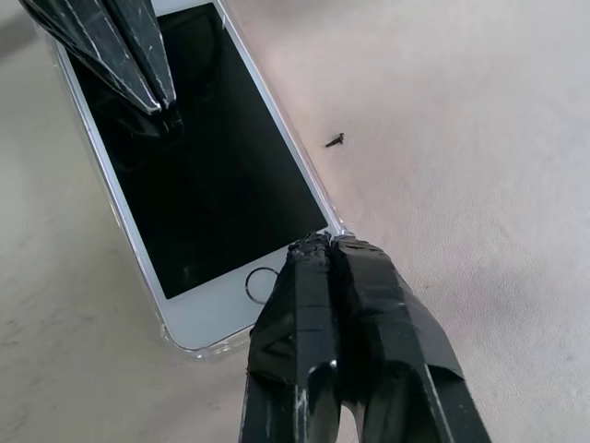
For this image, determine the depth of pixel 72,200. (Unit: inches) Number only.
4.3

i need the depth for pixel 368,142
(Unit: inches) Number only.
4.5

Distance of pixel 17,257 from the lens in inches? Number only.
4.2

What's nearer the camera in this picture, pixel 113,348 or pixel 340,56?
pixel 113,348

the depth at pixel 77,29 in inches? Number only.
3.6

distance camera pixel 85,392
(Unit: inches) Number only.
3.8

